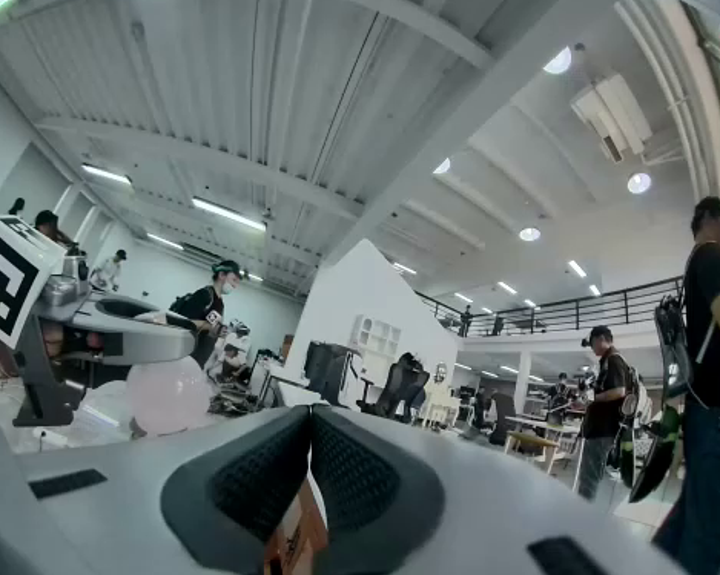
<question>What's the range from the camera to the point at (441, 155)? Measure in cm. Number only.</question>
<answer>152.5</answer>
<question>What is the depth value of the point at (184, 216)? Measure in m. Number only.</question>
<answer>3.603</answer>
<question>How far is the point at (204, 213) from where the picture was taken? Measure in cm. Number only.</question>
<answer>372.5</answer>
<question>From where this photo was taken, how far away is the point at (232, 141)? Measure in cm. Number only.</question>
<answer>202.7</answer>
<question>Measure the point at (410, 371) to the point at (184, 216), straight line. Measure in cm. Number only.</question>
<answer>468.6</answer>
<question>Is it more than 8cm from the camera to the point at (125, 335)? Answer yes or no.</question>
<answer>yes</answer>
